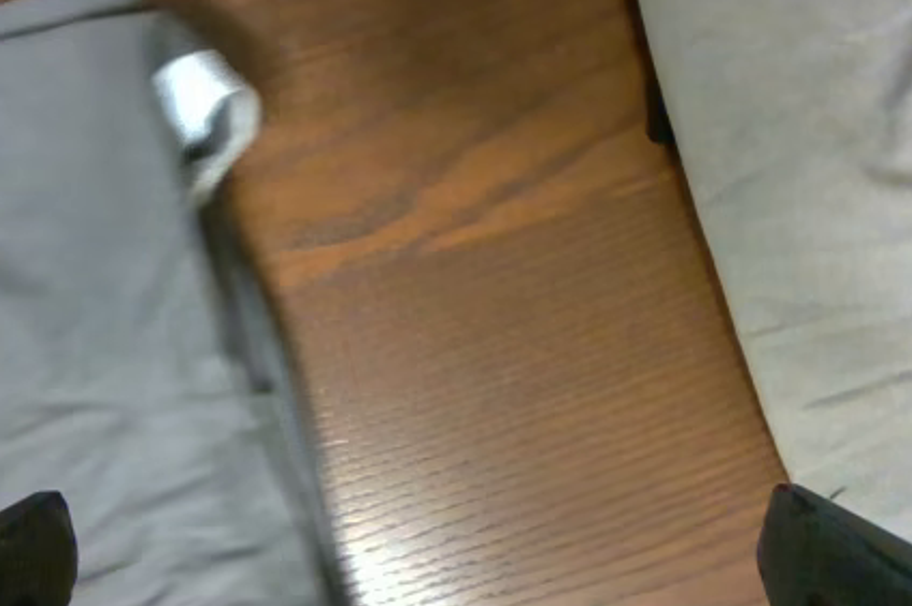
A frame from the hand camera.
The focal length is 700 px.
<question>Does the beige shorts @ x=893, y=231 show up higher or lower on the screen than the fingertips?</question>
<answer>Higher</answer>
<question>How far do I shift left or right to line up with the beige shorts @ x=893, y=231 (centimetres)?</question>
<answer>right: 16.0</answer>
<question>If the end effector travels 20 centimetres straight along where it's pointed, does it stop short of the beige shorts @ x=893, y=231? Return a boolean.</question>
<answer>False</answer>
